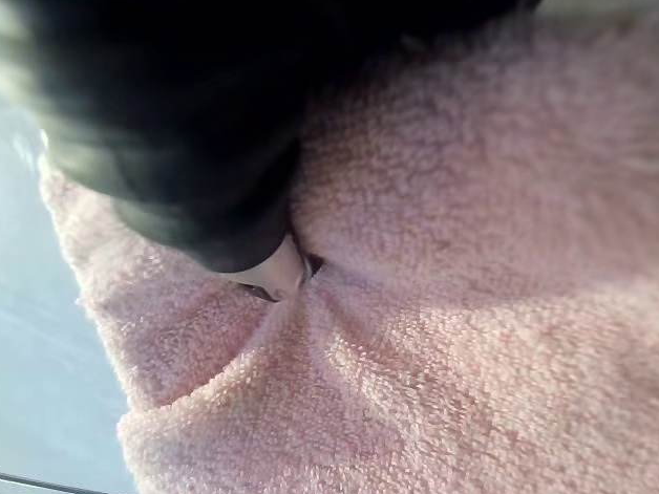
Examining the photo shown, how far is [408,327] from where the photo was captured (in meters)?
0.09

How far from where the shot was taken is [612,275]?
0.249 feet

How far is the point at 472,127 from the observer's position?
0.07 metres

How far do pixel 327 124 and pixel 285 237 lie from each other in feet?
0.09

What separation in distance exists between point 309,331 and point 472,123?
6.7 centimetres

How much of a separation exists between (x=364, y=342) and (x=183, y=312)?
0.175ft

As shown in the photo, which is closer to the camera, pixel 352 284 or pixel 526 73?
pixel 526 73

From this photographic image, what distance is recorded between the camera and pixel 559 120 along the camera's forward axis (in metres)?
0.07

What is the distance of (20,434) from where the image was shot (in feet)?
0.65

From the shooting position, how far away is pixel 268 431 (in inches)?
3.61

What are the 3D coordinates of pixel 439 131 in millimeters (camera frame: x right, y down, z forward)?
(24, -25, 71)

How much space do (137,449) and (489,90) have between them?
0.419 feet

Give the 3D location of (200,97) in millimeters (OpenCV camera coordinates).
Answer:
(-19, -22, 47)

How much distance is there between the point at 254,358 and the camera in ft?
0.30

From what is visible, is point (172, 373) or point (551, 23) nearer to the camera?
point (551, 23)

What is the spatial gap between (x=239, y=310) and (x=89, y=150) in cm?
5.6

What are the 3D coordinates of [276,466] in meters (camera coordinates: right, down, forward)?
(-0.015, 0.064, 0.090)

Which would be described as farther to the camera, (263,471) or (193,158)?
(263,471)

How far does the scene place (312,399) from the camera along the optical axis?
0.09m

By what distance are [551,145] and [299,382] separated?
0.09 m

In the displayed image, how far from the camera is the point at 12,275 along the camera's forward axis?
16.9 cm
